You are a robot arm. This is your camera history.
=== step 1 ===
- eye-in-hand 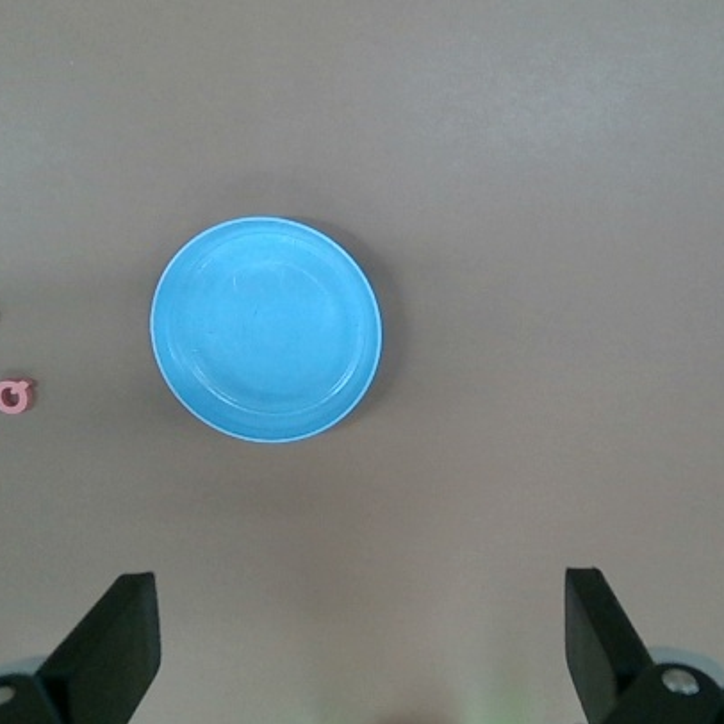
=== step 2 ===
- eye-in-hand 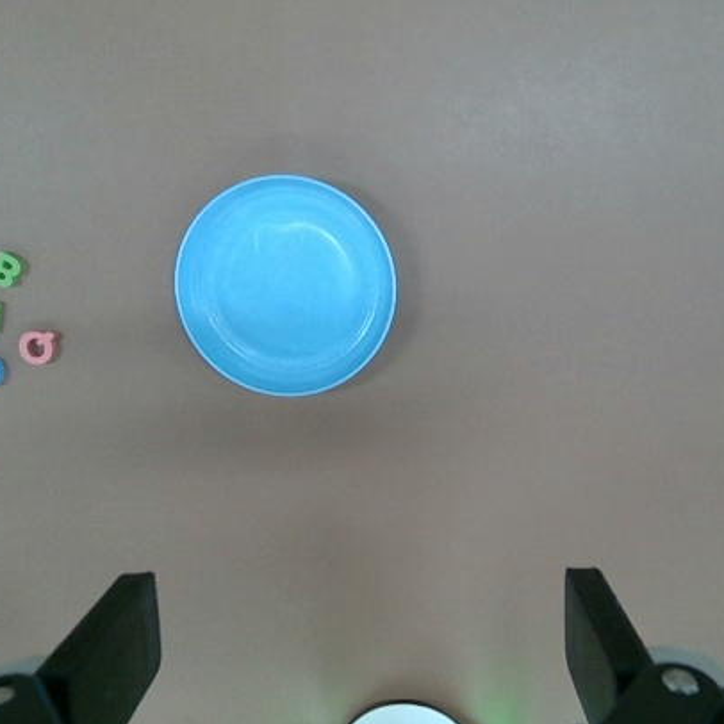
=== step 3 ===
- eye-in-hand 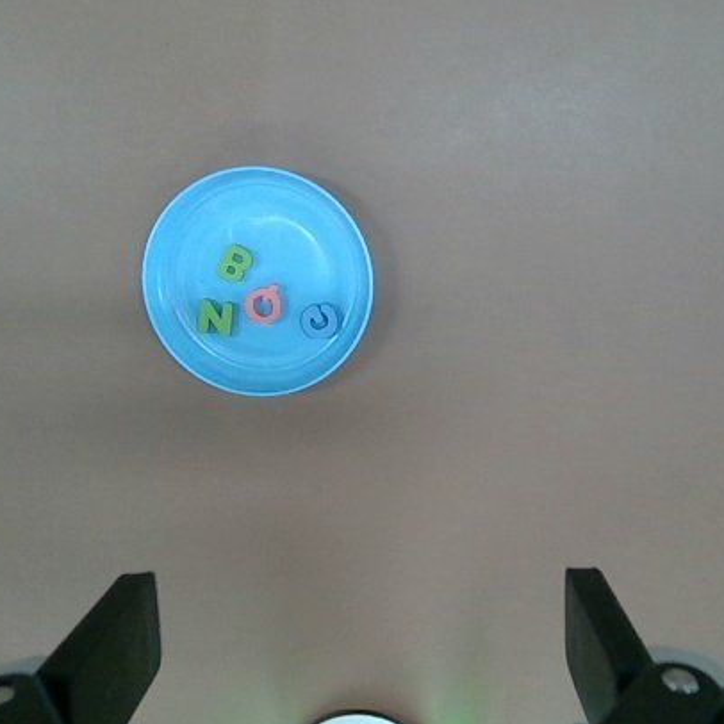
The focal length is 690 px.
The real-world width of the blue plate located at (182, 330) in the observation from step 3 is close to 20 centimeters.
